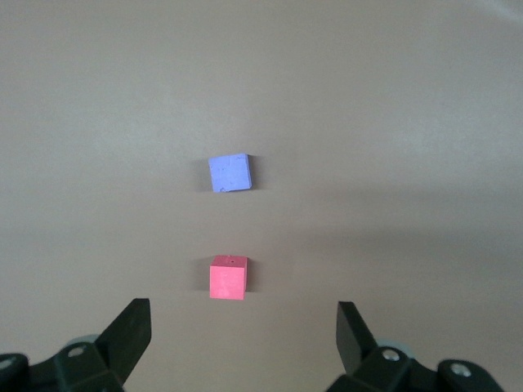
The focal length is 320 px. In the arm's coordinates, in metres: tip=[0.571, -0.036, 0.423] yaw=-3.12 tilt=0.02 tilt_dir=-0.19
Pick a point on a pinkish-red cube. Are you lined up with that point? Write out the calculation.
Pinkish-red cube: at (227, 278)
Where the gripper would land: (263, 213)
Gap right in the picture ~ -0.063 m
Gap up in the picture ~ -0.106 m
Picture right, in the arm's axes = (cos(yaw), sin(yaw)) = (cos(-3.12), sin(-3.12)) = (-1.000, -0.022)
Picture up, in the arm's axes = (-sin(yaw), cos(yaw)) = (0.022, -1.000)
Move = gap right * picture right + gap up * picture up = -0.063 * (-1.000, -0.022) + (-0.106) * (0.022, -1.000) = (0.061, 0.107) m
New position = tip + move = (0.571, -0.036) + (0.061, 0.107) = (0.632, 0.071) m
Distance to move = sqrt(0.061**2 + 0.107**2) = 0.123 m
Lined up (within 0.02 m)? 0.123 >= 0.02, so no
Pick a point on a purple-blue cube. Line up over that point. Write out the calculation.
Purple-blue cube: at (230, 172)
Where the gripper would land: (263, 213)
Gap right in the picture ~ -0.052 m
Gap up in the picture ~ 0.077 m
Picture right, in the arm's axes = (cos(yaw), sin(yaw)) = (cos(-3.12), sin(-3.12)) = (-1.000, -0.022)
Picture up, in the arm's axes = (-sin(yaw), cos(yaw)) = (0.022, -1.000)
Move = gap right * picture right + gap up * picture up = -0.052 * (-1.000, -0.022) + 0.077 * (0.022, -1.000) = (0.054, -0.076) m
New position = tip + move = (0.571, -0.036) + (0.054, -0.076) = (0.625, -0.112) m
Distance to move = sqrt(0.054**2 + (-0.076)**2) = 0.093 m
Lined up to begin with (within 0.02 m)? 0.093 >= 0.02, so no
